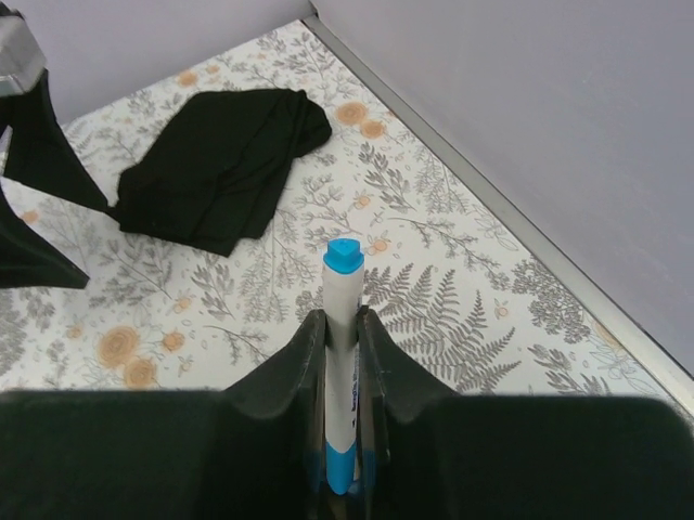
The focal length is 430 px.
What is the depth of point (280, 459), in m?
0.05
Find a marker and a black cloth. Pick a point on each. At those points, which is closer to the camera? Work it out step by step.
Marker: at (343, 260), depth ≈ 12.9 cm
Black cloth: at (206, 186), depth ≈ 45.4 cm
Depths: 12.9 < 45.4
Closer to the camera: marker
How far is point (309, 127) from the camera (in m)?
0.48
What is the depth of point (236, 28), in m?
0.65
